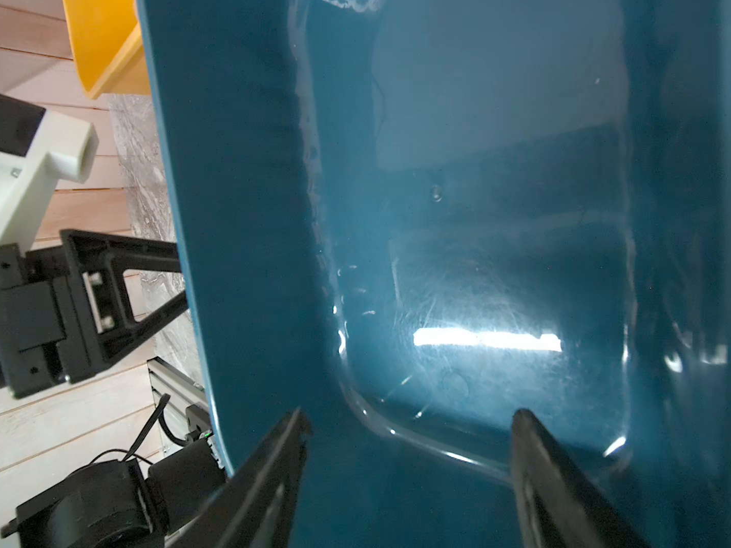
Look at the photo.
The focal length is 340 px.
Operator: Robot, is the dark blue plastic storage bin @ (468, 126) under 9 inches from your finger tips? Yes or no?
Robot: yes
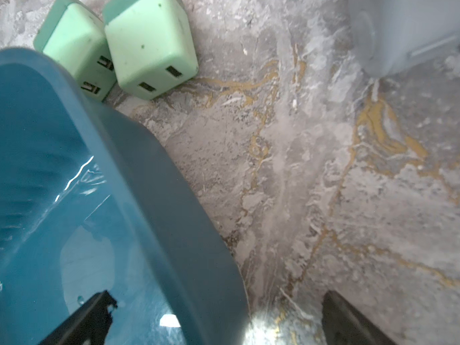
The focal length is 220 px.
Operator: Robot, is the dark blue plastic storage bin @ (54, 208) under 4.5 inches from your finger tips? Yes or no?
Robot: no
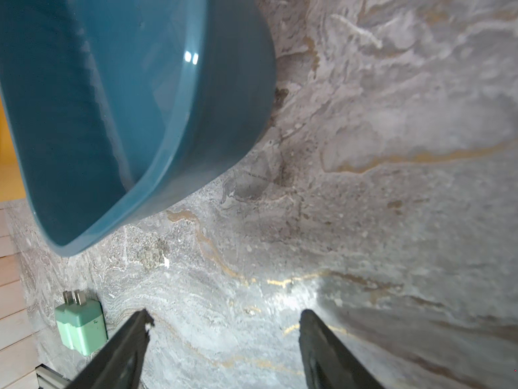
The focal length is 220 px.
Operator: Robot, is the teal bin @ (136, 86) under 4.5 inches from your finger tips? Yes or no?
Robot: no
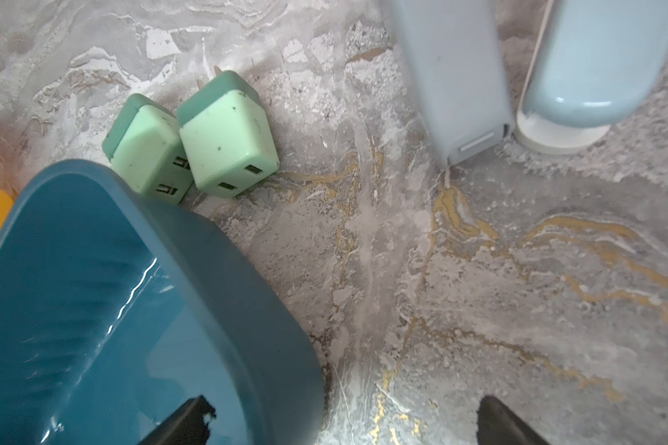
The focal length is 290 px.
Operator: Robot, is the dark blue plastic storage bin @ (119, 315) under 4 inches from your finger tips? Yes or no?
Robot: no
